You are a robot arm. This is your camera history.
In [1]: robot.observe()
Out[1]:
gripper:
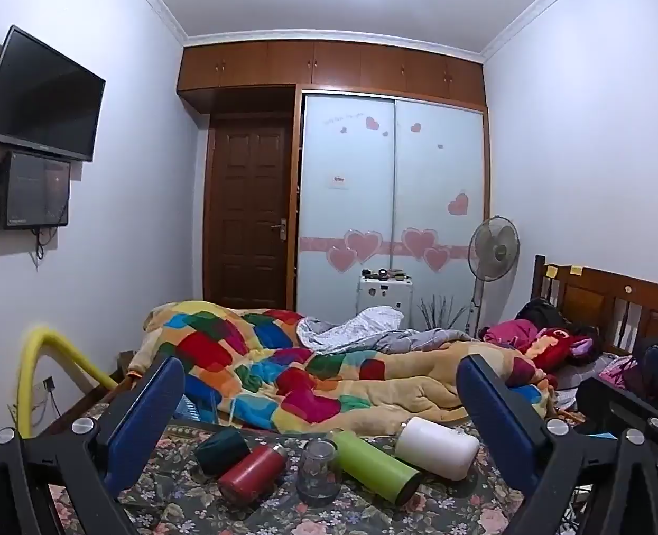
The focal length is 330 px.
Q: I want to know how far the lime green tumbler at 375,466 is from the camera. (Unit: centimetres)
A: The lime green tumbler at 375,466 sits about 44 cm away.
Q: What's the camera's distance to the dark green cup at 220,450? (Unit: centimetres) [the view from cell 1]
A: About 45 cm.
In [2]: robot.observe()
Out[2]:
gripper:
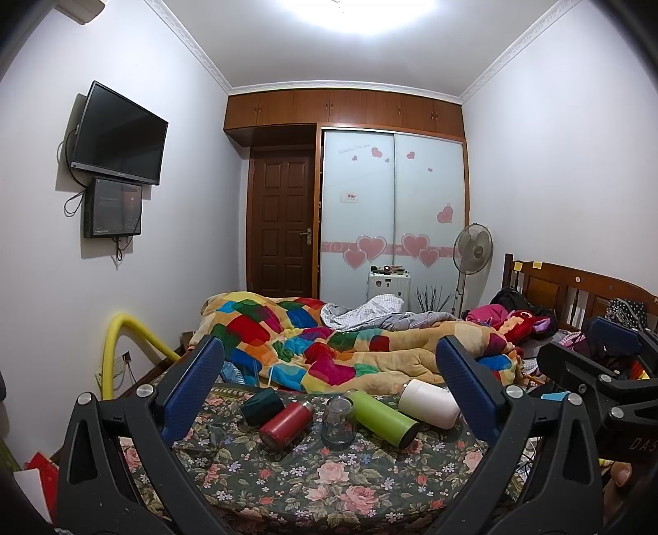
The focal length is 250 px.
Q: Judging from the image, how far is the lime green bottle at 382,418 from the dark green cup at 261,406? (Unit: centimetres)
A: Somewhere around 25 cm.
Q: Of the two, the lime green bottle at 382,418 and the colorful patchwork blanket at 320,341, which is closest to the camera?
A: The lime green bottle is closest.
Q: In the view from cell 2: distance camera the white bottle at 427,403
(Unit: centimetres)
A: Its depth is about 44 cm.
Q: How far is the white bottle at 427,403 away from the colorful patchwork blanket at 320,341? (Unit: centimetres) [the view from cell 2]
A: I'd say 61 cm.
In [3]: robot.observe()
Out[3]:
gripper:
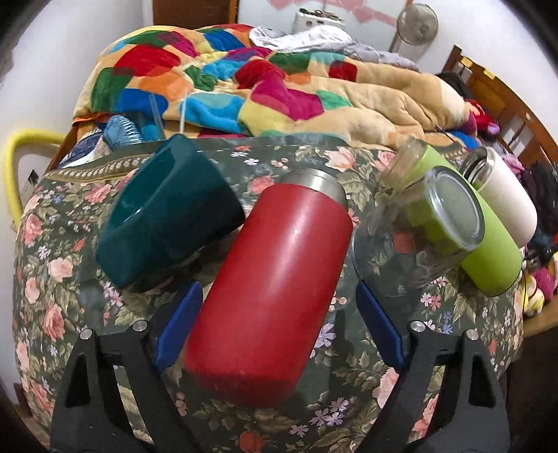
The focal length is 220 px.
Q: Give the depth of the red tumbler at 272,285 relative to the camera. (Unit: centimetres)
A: Estimated at 9 cm.
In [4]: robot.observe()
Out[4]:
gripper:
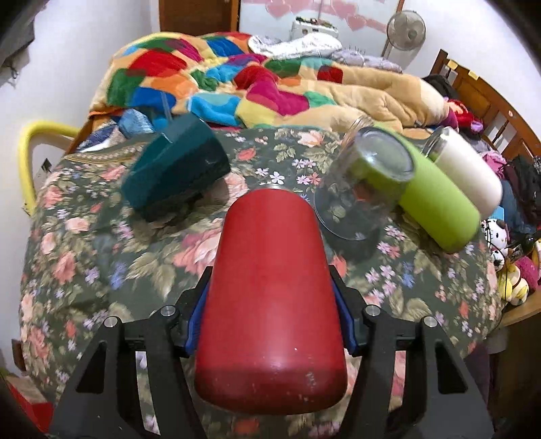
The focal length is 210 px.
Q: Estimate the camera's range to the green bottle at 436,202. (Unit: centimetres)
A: Looks like 16 cm.
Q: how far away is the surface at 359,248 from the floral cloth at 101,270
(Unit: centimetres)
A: Around 28 cm, point to point.
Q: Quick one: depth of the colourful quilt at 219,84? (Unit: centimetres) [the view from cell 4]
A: Roughly 52 cm from the viewpoint.
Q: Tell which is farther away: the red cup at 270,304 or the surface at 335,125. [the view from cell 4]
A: The farther one is the surface at 335,125.
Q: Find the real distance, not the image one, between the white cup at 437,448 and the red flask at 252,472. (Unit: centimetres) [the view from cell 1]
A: Around 30 cm.
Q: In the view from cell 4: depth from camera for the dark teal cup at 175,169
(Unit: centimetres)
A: It's about 14 cm away.
